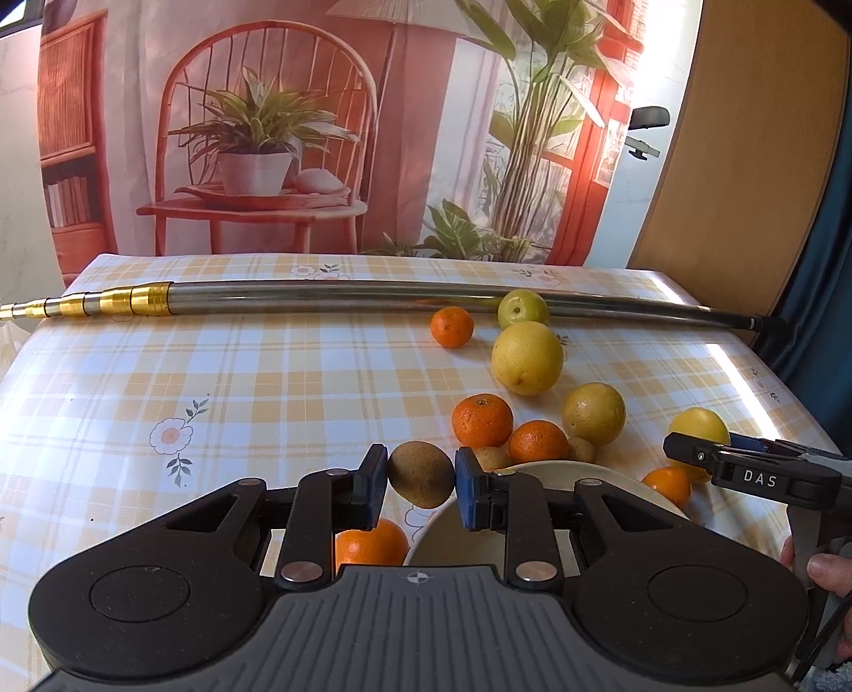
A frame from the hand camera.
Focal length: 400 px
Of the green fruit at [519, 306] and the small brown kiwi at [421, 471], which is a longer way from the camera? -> The green fruit.
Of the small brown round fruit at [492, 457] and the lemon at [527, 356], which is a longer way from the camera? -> The lemon.
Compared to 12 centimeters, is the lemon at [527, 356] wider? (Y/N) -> N.
